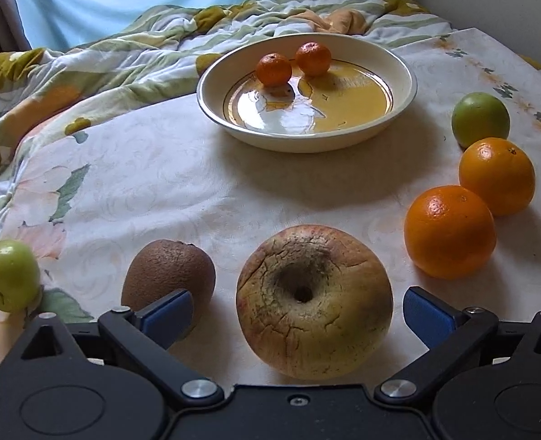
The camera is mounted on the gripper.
Range to the green apple at pixel (480, 119)? Round it. Answer in a sentence.

The camera is 0.22 metres from the green apple at pixel (480, 119).

In this picture, how far from the camera is the cream bowl at pixel (217, 79)? Round it. Answer in a sentence.

That's 0.31 metres.

What's the camera depth reading for the rumpled quilt at pixel (72, 70)? Round it. Tell me briefly.

Roughly 0.71 metres.

